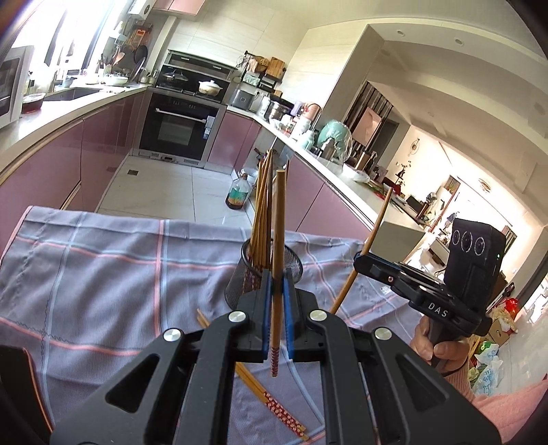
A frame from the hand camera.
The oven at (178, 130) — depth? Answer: 193 centimetres.
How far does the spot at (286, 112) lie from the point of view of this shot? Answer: 193 centimetres.
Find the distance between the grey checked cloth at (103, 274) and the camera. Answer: 21 centimetres.
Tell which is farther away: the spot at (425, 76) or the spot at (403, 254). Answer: The spot at (425, 76).
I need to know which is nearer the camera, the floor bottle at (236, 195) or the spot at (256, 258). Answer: The spot at (256, 258).
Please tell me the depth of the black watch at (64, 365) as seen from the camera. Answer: I can't see the black watch here.
